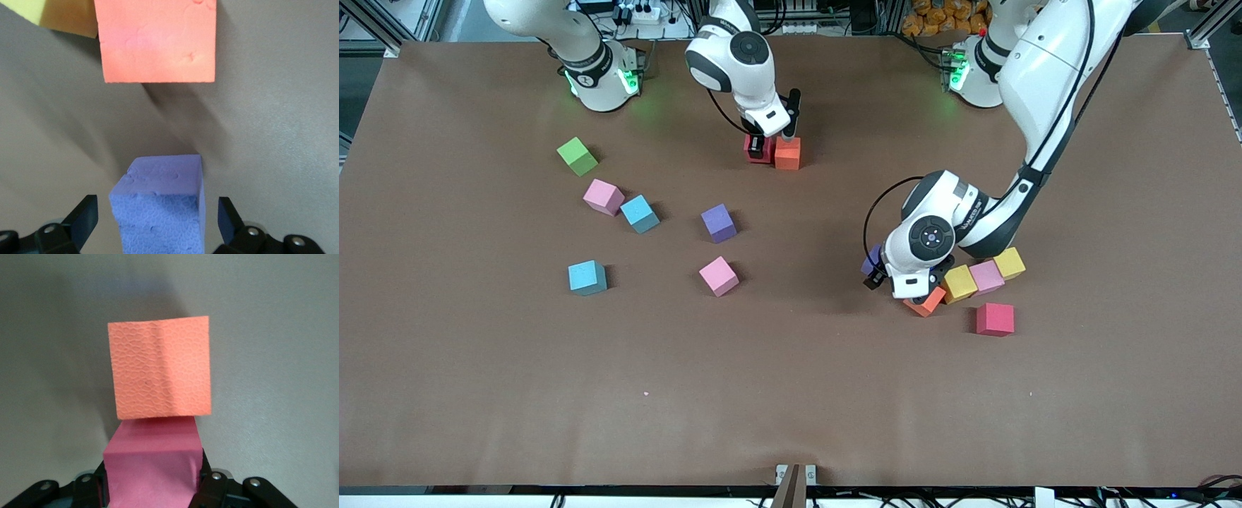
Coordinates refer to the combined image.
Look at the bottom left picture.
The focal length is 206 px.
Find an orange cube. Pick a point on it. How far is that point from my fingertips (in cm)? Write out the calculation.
Where the fingertips would meet: at (157, 456), depth: about 16.4 cm
Orange cube: at (159, 367), depth: about 12.1 cm
Forward = object depth - fingertip depth = 12.1 - 16.4 = -4.3 cm
Right of the fingertips: about 0.4 cm
Down from the fingertips: about -6.8 cm
Distance = sqrt(forward^2 + right^2 + down^2) = sqrt((-4.3)^2 + 0.4^2 + (-6.8)^2) = 8.1 cm
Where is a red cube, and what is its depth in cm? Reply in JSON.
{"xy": [153, 465], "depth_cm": 12.7}
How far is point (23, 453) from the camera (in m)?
0.203
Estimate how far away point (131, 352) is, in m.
0.121
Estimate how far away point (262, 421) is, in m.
0.186
